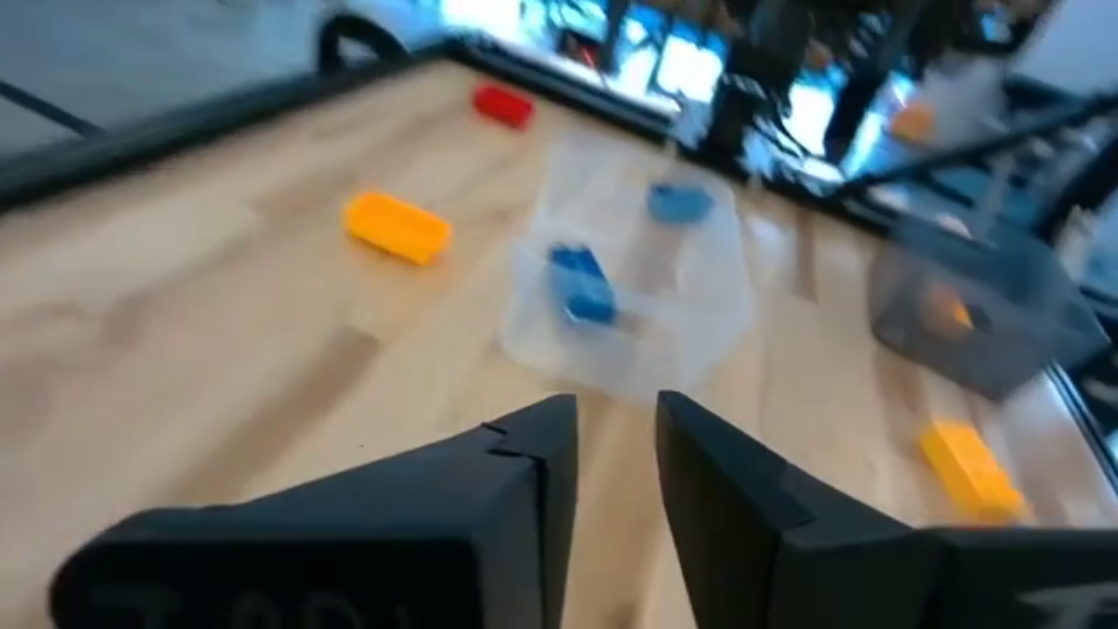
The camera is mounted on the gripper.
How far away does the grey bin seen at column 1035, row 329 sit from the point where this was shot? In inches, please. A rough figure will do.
17 inches.
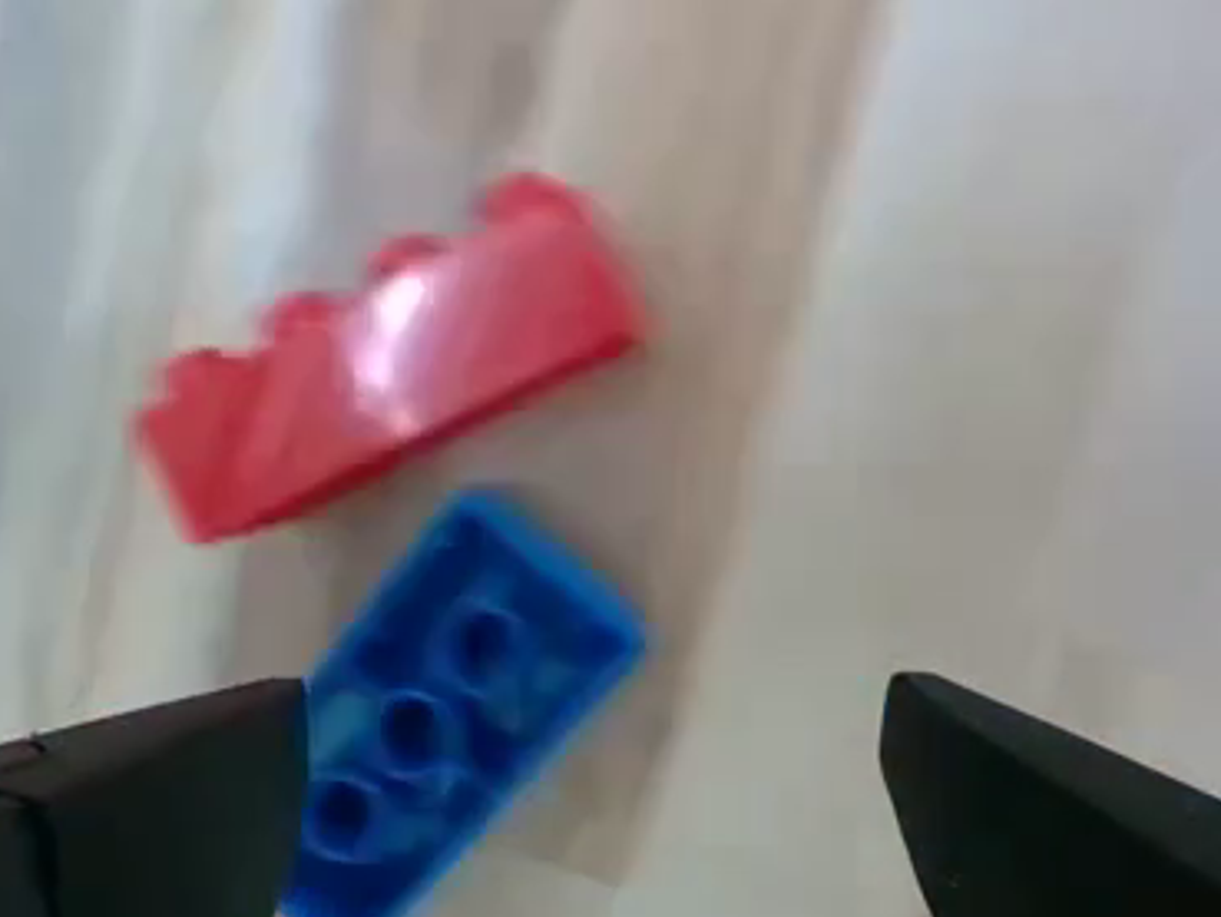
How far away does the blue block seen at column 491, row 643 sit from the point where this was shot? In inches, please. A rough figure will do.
6 inches.
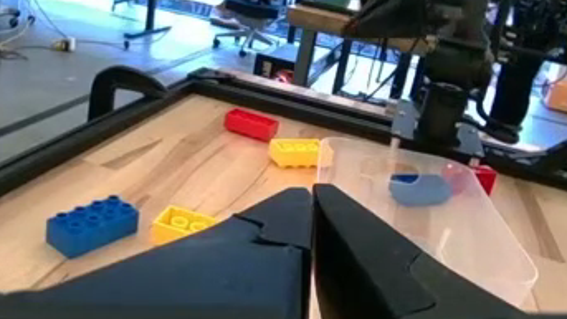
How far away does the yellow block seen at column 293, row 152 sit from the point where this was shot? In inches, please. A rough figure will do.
25 inches.
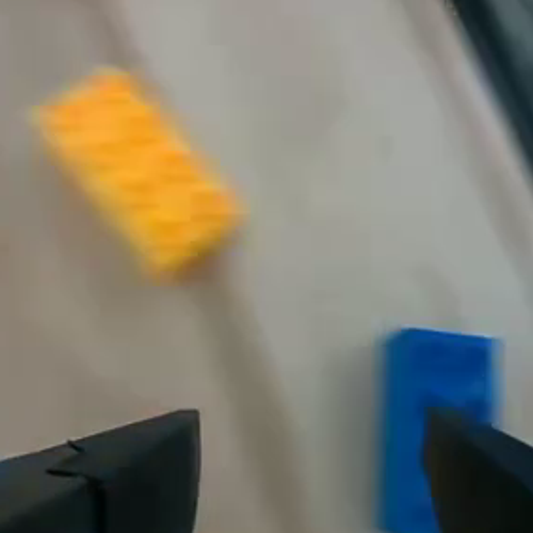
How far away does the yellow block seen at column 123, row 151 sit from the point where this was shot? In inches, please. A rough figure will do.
8 inches.
